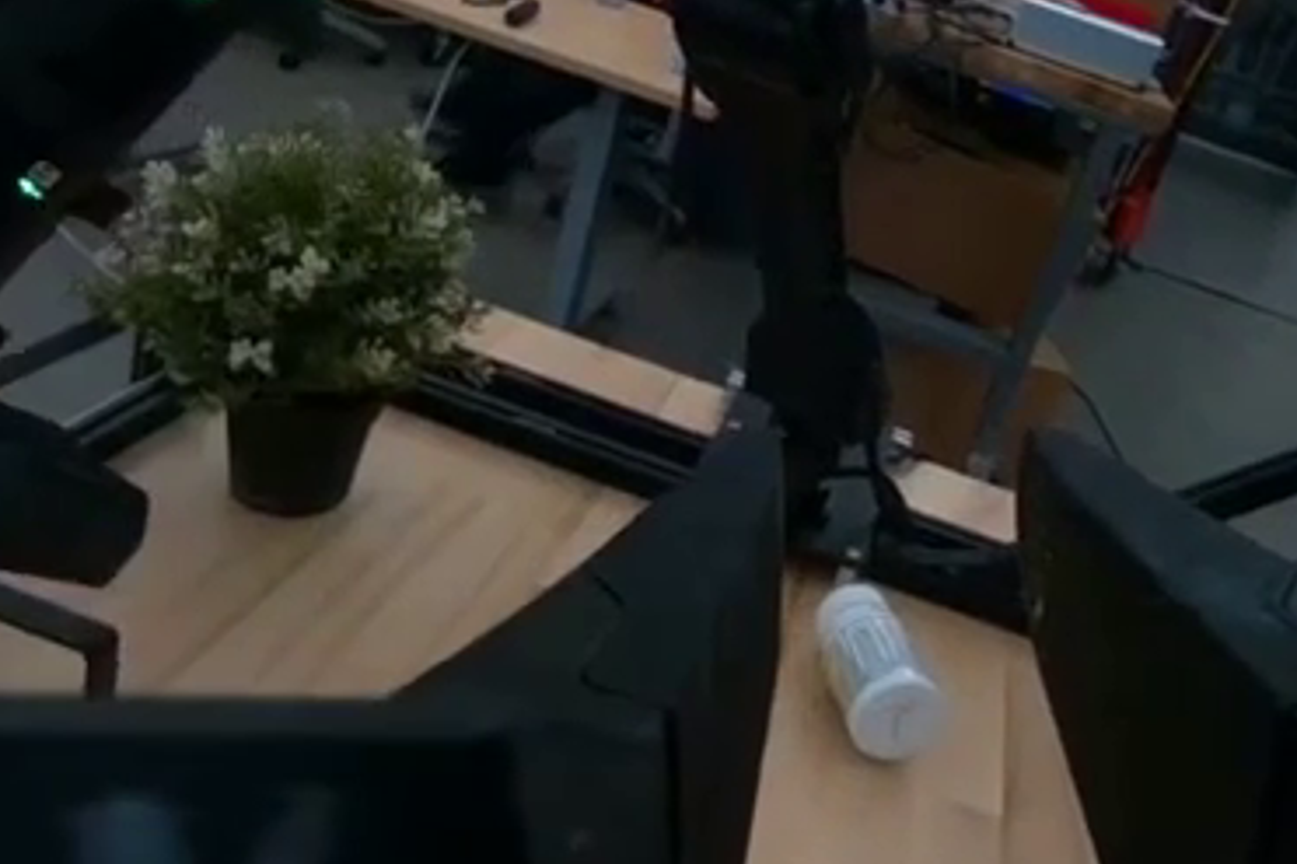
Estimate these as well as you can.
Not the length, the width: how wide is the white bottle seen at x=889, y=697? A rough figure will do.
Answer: 2 inches
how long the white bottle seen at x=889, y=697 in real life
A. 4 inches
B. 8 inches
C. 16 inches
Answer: A
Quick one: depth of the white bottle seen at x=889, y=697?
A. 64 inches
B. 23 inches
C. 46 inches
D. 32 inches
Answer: B
